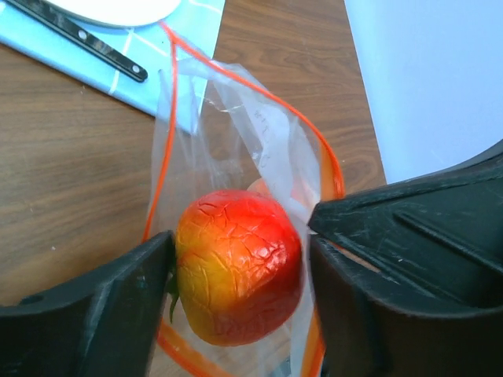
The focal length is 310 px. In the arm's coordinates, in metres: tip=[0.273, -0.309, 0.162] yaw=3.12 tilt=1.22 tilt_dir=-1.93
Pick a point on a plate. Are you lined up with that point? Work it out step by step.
Plate: at (118, 13)
Going straight down, the gripper lands at: (239, 241)
Gap right in the image ≈ -0.035 m
Gap up in the image ≈ 0.203 m
Image right, in the arm's axes = (cos(yaw), sin(yaw)) = (cos(3.12), sin(3.12)) = (-1.000, 0.022)
Image up, in the arm's axes = (-sin(yaw), cos(yaw)) = (-0.022, -1.000)
Move = gap right * image right + gap up * image up = -0.035 * (-1.000, 0.022) + 0.203 * (-0.022, -1.000) = (0.031, -0.204) m
New position = tip + move = (0.273, -0.309) + (0.031, -0.204) = (0.304, -0.513) m
Length of the move = sqrt(0.031^2 + (-0.204)^2) = 0.206 m
Lined up (within 0.02 m)? 0.206 >= 0.02, so no
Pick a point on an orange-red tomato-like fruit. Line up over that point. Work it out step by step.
Orange-red tomato-like fruit: at (240, 249)
Going straight down, the gripper lands at: (239, 241)
Gap right in the image ≈ -0.020 m
Gap up in the image ≈ -0.005 m
Image right, in the arm's axes = (cos(yaw), sin(yaw)) = (cos(3.12), sin(3.12)) = (-1.000, 0.022)
Image up, in the arm's axes = (-sin(yaw), cos(yaw)) = (-0.022, -1.000)
Move = gap right * image right + gap up * image up = -0.020 * (-1.000, 0.022) + (-0.005) * (-0.022, -1.000) = (0.020, 0.005) m
New position = tip + move = (0.273, -0.309) + (0.020, 0.005) = (0.293, -0.304) m
Length of the move = sqrt(0.020^2 + 0.005^2) = 0.021 m
Lined up before the move (within 0.02 m)? 0.021 >= 0.02, so no
